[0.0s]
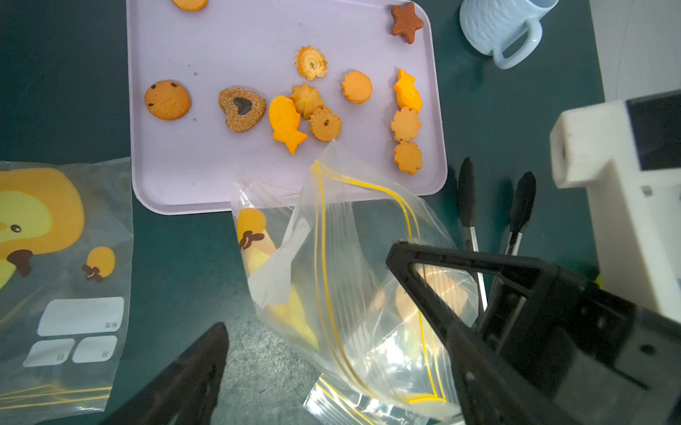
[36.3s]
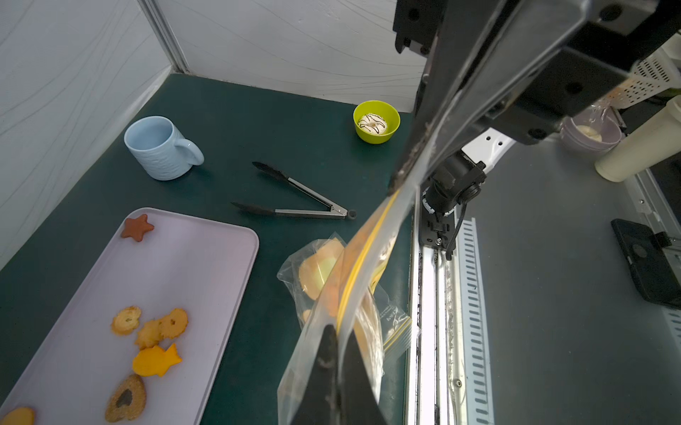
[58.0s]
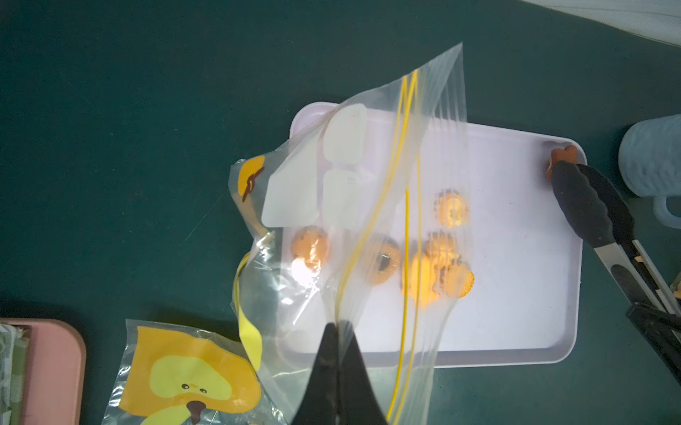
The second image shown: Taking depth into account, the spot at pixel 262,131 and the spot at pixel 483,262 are 55.9 centimetres apart.
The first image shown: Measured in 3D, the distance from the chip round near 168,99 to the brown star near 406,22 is 32.1 centimetres.
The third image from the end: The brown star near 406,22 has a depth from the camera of 33.6 centimetres.
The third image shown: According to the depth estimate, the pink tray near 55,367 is 22.1 centimetres from the camera.
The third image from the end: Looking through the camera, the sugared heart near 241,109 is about 27.6 centimetres away.
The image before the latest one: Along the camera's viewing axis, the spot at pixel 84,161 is 52.7 centimetres out.
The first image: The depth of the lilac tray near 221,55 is 28.1 centimetres.
